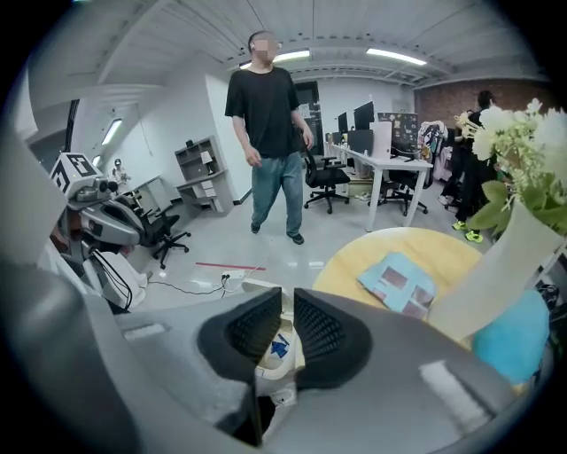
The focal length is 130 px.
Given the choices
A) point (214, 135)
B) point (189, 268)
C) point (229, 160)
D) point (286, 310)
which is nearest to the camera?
point (286, 310)

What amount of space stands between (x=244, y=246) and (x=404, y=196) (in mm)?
2255

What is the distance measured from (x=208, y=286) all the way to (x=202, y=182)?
1515mm

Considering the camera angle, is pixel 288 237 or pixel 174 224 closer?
pixel 288 237

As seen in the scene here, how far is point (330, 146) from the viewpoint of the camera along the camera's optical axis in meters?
2.659

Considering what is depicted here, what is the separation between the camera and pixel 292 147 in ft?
2.979

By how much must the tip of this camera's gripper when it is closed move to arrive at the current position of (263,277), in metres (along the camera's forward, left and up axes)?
(0.991, 0.201, -0.409)

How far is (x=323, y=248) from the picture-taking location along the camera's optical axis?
4.106 feet

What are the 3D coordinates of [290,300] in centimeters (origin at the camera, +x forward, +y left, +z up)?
(37.6, -0.8, -23.5)

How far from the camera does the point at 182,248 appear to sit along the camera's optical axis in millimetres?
1559

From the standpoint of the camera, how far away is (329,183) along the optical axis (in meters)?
1.560

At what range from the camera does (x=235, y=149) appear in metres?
2.183

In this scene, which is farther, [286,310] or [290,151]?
[290,151]

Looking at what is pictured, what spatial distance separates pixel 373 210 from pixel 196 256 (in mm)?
2023

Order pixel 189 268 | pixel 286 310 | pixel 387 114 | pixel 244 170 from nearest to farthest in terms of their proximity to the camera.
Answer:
pixel 286 310
pixel 387 114
pixel 189 268
pixel 244 170

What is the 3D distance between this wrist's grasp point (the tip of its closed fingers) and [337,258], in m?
0.252

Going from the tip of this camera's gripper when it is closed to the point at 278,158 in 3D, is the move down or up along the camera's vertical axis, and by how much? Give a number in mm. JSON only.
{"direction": "up", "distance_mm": 530}

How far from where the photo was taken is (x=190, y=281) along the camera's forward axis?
111.6cm

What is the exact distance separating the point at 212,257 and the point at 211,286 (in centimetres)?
39.7

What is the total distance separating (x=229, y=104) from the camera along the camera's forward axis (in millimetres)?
673

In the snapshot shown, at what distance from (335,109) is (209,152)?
11.145 ft

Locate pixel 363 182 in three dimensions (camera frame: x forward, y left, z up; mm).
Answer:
(1831, -1159, 632)

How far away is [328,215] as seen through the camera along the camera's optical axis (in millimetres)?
1690

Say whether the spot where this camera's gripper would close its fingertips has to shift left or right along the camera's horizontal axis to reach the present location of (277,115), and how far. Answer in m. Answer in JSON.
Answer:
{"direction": "left", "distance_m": 0.059}

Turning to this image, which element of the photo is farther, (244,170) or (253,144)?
(244,170)

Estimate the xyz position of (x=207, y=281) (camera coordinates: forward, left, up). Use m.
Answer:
(1.105, 0.761, -0.552)

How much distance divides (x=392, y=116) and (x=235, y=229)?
2.096 m
